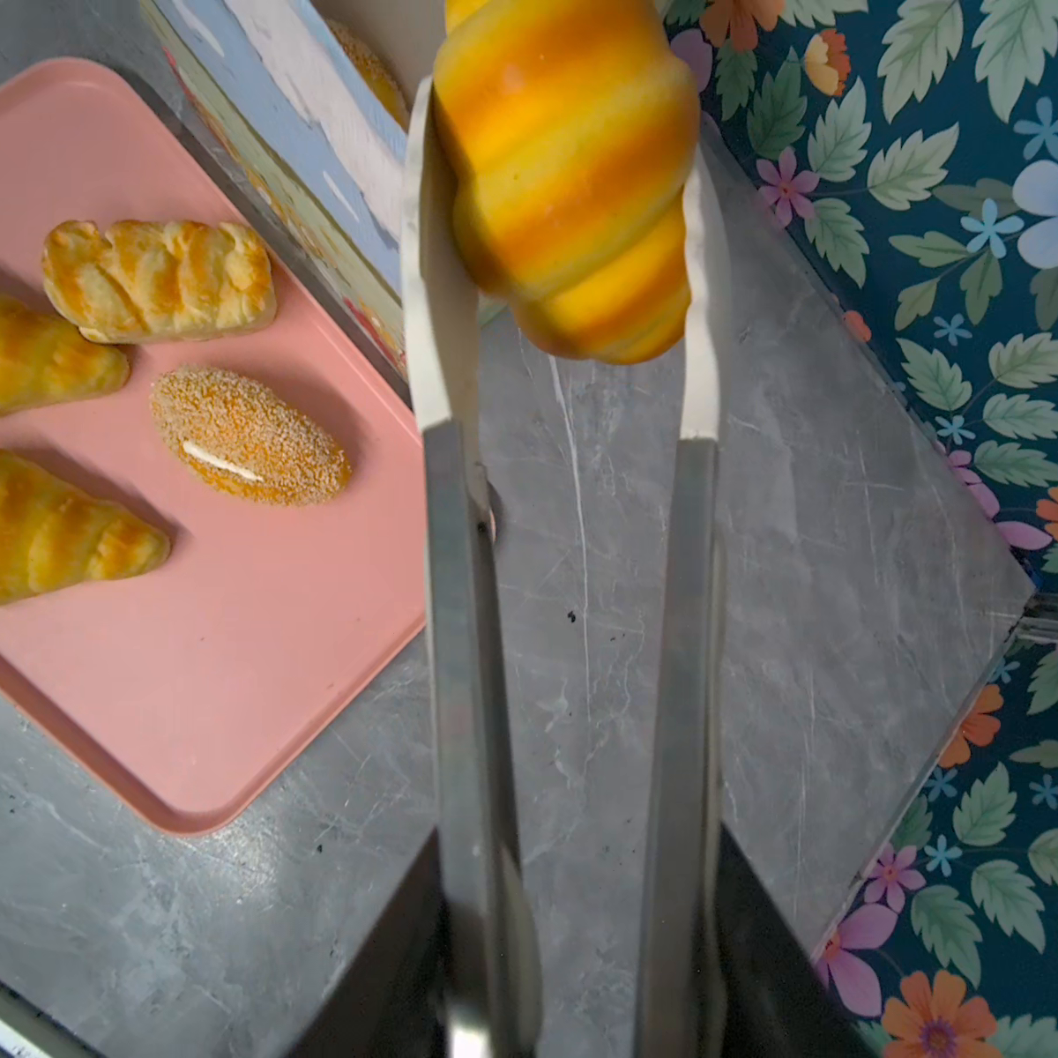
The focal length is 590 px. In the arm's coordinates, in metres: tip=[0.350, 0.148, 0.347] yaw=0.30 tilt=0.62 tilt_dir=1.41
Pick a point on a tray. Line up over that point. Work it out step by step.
Tray: at (185, 674)
Where the gripper would land: (568, 849)
Gap right in the image ≈ -0.144 m
Gap up in the image ≈ -0.020 m (measured in the arm's xy plane; from this camera angle, the point appears above the landing spot)
Image right, in the arm's axes = (cos(yaw), sin(yaw)) = (cos(0.30), sin(0.30)) = (0.955, 0.296)
Image up, in the arm's axes = (-sin(yaw), cos(yaw)) = (-0.296, 0.955)
Move = gap right * image right + gap up * image up = -0.144 * (0.955, 0.296) + (-0.020) * (-0.296, 0.955) = (-0.132, -0.062) m
New position = tip + move = (0.350, 0.148) + (-0.132, -0.062) = (0.218, 0.086) m
Length of the move = sqrt((-0.132)^2 + (-0.062)^2) = 0.146 m
Lined up before moving (within 0.02 m)? 0.146 >= 0.02, so no
